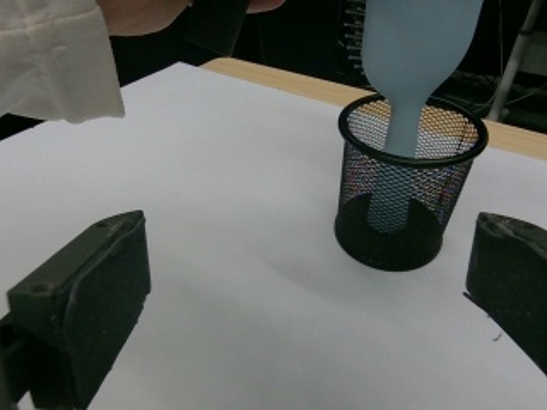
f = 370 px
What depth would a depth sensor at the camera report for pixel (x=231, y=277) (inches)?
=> Approx. 11 inches
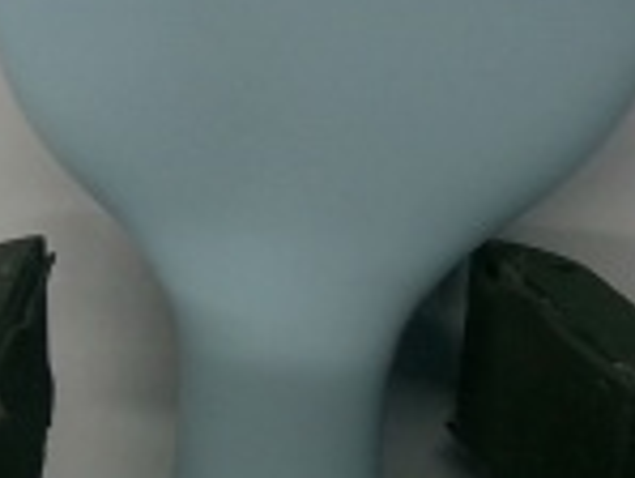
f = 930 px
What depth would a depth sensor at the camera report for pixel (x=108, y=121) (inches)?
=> Approx. 3 inches
